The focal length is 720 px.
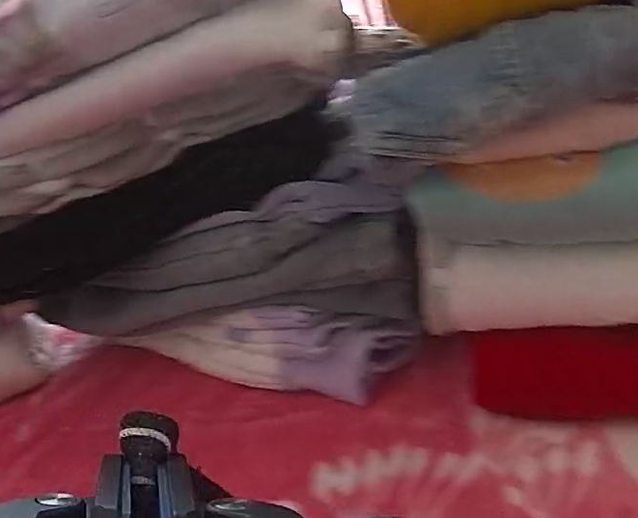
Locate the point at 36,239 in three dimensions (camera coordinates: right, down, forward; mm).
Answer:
(-146, -11, 355)

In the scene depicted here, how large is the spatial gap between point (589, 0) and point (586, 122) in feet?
0.135

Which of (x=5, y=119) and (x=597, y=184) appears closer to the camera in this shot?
(x=597, y=184)

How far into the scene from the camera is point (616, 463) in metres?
0.275

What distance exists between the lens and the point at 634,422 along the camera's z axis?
0.289 meters

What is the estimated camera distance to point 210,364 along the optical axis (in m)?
0.382

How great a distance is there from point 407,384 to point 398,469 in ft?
0.178

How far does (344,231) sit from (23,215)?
0.167m

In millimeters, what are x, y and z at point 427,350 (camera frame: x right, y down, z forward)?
(56, 46, 365)

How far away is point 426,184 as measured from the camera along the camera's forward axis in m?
0.263

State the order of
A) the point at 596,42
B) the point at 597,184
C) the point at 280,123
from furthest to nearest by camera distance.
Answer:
the point at 280,123 > the point at 597,184 > the point at 596,42

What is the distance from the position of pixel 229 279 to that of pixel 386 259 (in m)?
0.078

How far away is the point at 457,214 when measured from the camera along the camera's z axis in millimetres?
263

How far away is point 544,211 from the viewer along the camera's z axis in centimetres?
25.3

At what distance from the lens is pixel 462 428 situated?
0.314 meters

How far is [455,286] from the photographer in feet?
0.950

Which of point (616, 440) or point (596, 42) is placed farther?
point (616, 440)

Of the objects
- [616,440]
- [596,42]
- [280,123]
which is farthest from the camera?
[280,123]

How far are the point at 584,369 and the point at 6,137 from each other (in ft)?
0.931

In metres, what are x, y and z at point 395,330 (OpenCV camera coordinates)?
(0.037, 0.034, 0.347)

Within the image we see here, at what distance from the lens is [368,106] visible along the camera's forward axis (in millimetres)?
243

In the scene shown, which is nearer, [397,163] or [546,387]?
[397,163]

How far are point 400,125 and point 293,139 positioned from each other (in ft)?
0.316
